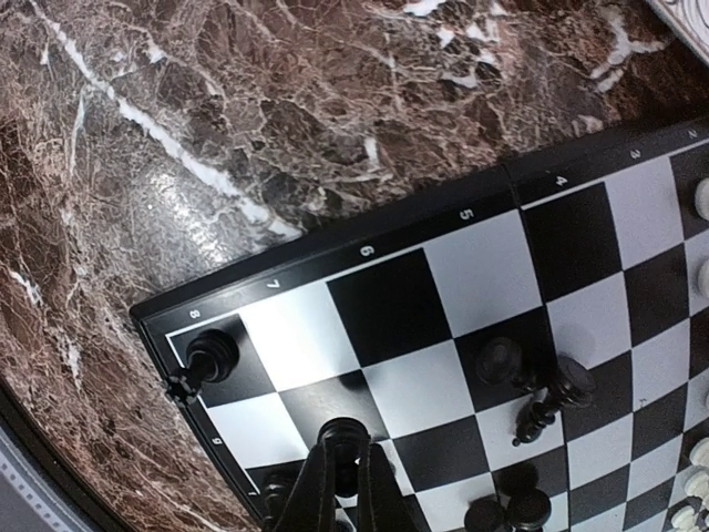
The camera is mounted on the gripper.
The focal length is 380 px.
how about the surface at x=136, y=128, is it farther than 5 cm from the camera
yes

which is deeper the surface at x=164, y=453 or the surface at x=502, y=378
the surface at x=164, y=453

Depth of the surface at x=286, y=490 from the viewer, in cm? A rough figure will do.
~13 cm

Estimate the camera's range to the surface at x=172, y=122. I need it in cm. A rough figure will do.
~13 cm

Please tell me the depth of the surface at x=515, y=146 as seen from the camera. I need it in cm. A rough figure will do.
~12 cm

